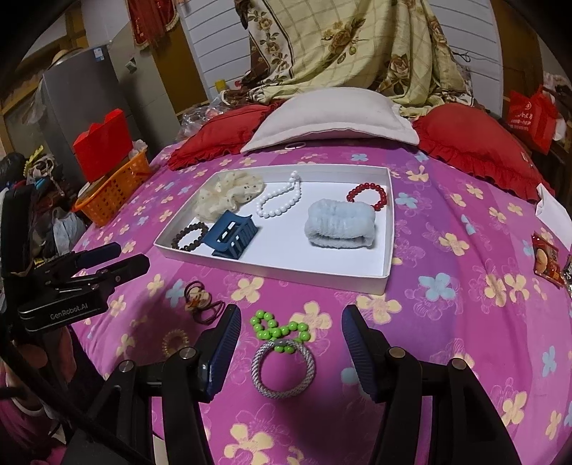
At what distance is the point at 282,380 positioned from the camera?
17.4 centimetres

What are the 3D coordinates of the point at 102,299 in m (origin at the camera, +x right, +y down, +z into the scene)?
(-0.125, 0.031, 0.108)

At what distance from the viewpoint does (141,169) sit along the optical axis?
57.9 cm

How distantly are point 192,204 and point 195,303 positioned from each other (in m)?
0.216

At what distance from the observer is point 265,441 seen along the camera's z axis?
137mm

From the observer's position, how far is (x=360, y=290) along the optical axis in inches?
8.35

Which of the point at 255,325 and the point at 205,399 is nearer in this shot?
the point at 205,399

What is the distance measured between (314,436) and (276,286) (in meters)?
0.162

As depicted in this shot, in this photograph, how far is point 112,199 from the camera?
0.507 metres

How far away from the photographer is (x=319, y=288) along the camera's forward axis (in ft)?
0.758

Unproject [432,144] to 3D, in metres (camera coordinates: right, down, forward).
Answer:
(0.318, -0.242, 0.364)

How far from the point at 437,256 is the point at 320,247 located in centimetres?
14.4

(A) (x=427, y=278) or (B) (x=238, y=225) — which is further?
(B) (x=238, y=225)

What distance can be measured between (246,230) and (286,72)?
0.966 meters

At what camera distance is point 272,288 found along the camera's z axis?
0.801ft

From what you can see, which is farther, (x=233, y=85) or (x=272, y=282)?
(x=233, y=85)

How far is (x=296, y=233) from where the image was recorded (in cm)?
29.2
